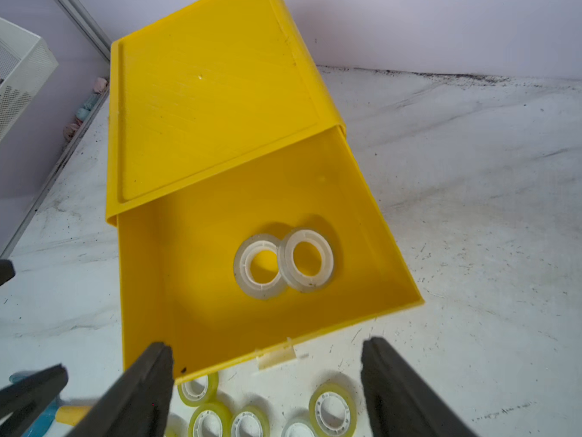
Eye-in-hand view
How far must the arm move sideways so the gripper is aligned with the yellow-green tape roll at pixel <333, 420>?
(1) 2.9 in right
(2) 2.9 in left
1
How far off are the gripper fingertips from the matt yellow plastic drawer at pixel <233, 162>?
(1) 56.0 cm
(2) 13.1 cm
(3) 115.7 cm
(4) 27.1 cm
2
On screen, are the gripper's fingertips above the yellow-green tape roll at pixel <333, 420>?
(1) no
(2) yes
2
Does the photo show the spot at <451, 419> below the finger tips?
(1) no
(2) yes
2
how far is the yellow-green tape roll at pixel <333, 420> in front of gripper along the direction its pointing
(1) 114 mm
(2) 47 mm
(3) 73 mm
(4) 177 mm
1
